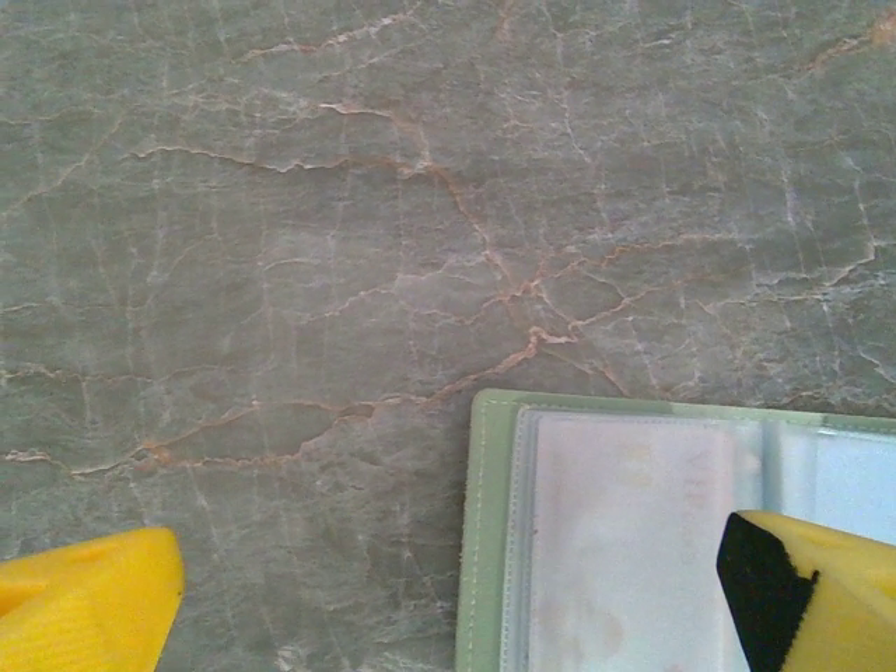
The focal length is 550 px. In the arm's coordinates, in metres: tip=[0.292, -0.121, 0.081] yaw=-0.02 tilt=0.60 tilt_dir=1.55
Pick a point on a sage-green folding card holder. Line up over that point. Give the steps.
Sage-green folding card holder: at (602, 500)
Where the gripper would land: (452, 488)
Gap right in the image ~ 0.042 m
Gap up in the image ~ -0.003 m
Image right, in the arm's axes = (cos(yaw), sin(yaw)) = (cos(-0.02), sin(-0.02)) = (1.000, -0.020)
Image up, in the arm's axes = (-sin(yaw), cos(yaw)) = (0.020, 1.000)
Move = gap right * image right + gap up * image up = 0.042 * (1.000, -0.020) + (-0.003) * (0.020, 1.000) = (0.042, -0.004) m
Goal = tip + move = (0.292, -0.121) + (0.042, -0.004) = (0.334, -0.125) m
Distance to move = sqrt(0.042**2 + (-0.004)**2) = 0.042 m
Lined up to begin with (within 0.02 m)? 0.042 >= 0.02, so no
